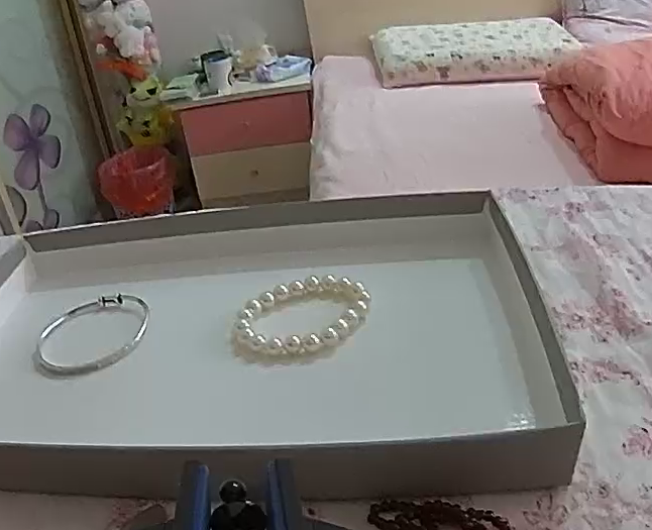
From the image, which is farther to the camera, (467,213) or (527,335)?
(467,213)

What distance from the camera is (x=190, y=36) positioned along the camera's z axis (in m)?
2.22

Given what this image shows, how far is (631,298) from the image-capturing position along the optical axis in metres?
0.33

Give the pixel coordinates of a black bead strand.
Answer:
(235, 525)

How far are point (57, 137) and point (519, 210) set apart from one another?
6.386 ft

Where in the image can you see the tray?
[220,465]

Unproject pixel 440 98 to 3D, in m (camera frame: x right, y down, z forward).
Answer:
(0.322, -0.459, 1.664)

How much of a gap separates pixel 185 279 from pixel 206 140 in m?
1.76

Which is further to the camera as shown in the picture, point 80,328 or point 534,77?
point 534,77

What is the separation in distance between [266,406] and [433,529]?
10.5cm

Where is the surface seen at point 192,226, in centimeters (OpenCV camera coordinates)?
(-8.8, -2.6, 40.6)

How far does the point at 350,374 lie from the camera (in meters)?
0.30

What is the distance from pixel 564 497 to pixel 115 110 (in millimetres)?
2275

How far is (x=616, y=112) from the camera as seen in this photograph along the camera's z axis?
1.06 metres

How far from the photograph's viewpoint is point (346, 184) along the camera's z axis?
1274 millimetres

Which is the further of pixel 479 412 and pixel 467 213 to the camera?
pixel 467 213

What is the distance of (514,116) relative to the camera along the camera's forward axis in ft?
4.93

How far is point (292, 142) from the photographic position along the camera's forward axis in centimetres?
205.8

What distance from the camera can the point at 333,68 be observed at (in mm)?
2062
